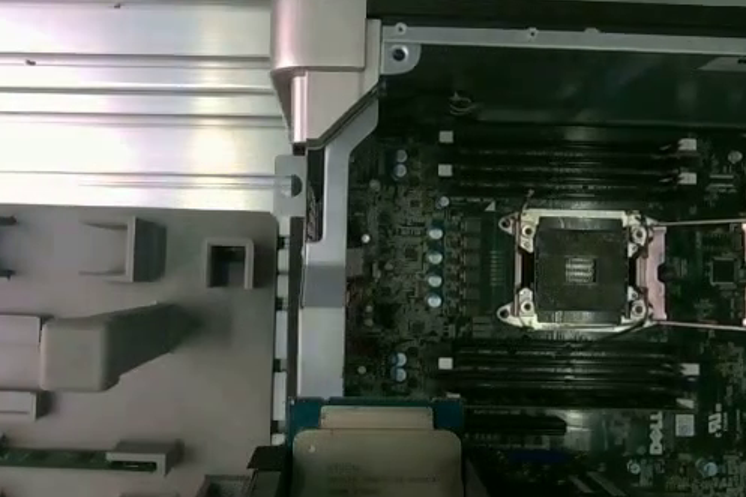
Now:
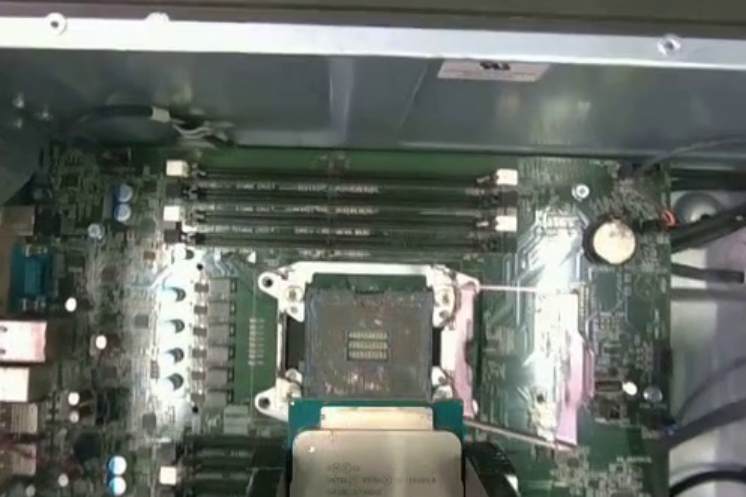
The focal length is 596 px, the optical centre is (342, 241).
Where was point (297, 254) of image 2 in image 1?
[527, 202]
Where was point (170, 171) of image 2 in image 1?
[442, 139]
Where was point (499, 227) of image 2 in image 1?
[682, 181]
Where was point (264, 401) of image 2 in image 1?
[504, 312]
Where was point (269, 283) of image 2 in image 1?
[506, 224]
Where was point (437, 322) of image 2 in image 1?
[631, 253]
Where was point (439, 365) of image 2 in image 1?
[633, 284]
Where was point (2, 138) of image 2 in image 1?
hidden
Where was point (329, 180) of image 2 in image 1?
[549, 148]
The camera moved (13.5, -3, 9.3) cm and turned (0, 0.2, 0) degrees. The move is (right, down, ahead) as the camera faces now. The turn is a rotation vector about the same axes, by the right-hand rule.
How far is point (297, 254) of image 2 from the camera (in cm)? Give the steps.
In image 1: (527, 202)
Lens distortion: small
Without the rotation = (527, 202) rotated by (0, -0.2, 0) degrees = (525, 202)
Parallax in x = 525 − 297 = 228 px
Pixels from centre = 525 − 342 = 183 px
Depth = (focal length × move right − pixels from centre × move ahead) ÷ parallax = (596 × 13.5 − 183 × 9.3) ÷ 228 = (8046 − 1701.9) ÷ 228 = 6344.1 ÷ 228 = 27.8 cm
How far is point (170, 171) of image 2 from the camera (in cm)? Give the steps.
In image 1: (442, 139)
Lens distortion: small
Without the rotation = (442, 139) rotated by (0, -0.2, 0) degrees = (440, 139)
Parallax in x = 440 − 170 = 270 px
Pixels from centre = 440 − 342 = 98 px
Depth = (focal length × move right − pixels from centre × move ahead) ÷ parallax = (596 × 13.5 − 98 × 9.3) ÷ 270 = (8046 − 911.4) ÷ 270 = 7134.6 ÷ 270 = 26.4 cm
